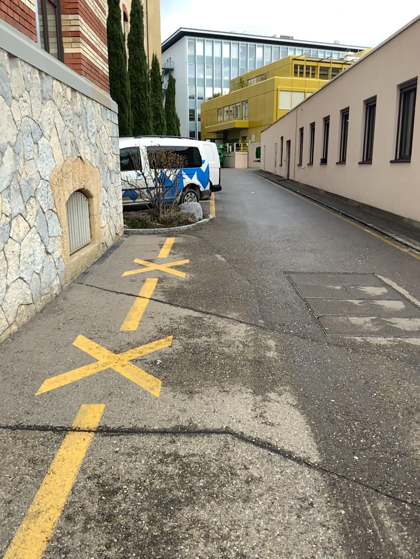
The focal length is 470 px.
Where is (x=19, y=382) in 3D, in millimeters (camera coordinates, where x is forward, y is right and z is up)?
(3178, -1292, -743)

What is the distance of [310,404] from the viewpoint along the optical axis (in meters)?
2.95

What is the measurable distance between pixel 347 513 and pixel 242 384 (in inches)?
48.3

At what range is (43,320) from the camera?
14.2 feet

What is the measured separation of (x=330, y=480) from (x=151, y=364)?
158cm

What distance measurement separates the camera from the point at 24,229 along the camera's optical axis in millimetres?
4148

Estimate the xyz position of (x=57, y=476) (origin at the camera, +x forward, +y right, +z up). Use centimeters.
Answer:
(226, -74, -99)

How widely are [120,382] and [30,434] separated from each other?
2.36 feet

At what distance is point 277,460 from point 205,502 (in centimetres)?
48

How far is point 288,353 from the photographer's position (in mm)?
3711

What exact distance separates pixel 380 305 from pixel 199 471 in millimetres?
3289

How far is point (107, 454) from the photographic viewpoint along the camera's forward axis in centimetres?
243

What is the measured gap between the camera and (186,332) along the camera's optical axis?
161 inches

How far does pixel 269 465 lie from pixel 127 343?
6.00ft

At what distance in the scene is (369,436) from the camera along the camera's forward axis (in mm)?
2619

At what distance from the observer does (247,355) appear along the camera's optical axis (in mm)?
3648

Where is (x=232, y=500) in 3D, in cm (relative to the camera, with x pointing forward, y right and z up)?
(212, 10, -104)

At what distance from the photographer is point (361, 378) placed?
332cm
